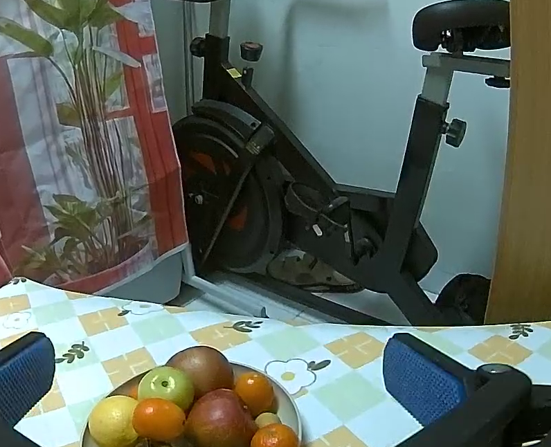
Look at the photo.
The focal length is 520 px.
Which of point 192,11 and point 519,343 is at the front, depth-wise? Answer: point 519,343
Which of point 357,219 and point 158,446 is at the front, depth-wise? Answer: point 158,446
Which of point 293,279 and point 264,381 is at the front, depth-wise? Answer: point 264,381
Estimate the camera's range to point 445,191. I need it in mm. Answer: about 1286 mm
